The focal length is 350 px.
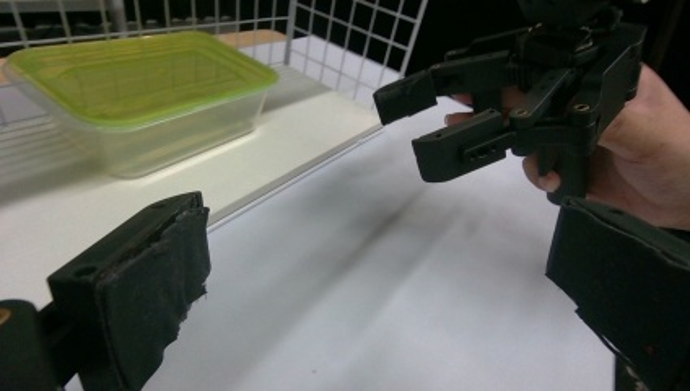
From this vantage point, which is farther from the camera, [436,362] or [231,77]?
[231,77]

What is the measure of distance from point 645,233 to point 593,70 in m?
0.121

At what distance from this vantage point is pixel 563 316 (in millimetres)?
247

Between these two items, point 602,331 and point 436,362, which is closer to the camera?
point 602,331

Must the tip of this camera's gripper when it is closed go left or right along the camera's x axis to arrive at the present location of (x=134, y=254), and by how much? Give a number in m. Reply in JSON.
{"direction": "left", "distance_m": 0.047}

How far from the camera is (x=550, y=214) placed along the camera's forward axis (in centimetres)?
34.6

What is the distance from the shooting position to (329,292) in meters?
0.220

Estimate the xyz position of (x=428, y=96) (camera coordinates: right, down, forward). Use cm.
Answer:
(5.5, -6.5, 23.1)

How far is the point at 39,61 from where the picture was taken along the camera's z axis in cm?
23.2

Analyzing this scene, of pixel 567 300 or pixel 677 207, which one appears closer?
pixel 677 207

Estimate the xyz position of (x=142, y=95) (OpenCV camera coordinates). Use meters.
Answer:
(-0.176, -0.087, 0.304)

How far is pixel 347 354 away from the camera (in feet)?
0.627

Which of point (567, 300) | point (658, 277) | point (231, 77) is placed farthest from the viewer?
point (231, 77)

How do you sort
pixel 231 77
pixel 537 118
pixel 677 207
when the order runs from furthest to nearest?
pixel 231 77, pixel 677 207, pixel 537 118

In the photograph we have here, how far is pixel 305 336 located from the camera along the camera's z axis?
7.63 inches

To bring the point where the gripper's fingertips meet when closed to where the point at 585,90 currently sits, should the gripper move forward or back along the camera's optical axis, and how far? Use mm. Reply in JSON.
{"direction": "forward", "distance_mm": 42}

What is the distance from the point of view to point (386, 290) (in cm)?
23.0

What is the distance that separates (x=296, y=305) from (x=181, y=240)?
14.3 centimetres

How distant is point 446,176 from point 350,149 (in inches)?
7.62

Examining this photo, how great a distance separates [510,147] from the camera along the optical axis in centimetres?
16.0

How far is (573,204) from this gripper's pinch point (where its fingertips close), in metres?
0.054

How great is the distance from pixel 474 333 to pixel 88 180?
263mm

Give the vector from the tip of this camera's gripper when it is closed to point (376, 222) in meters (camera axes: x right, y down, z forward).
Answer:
(0.015, 0.013, 0.166)

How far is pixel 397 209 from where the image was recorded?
0.979 feet

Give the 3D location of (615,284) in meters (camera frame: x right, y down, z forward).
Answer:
(0.056, 0.018, 0.073)

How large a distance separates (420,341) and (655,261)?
16.1 cm

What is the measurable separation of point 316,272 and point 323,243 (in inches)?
1.05
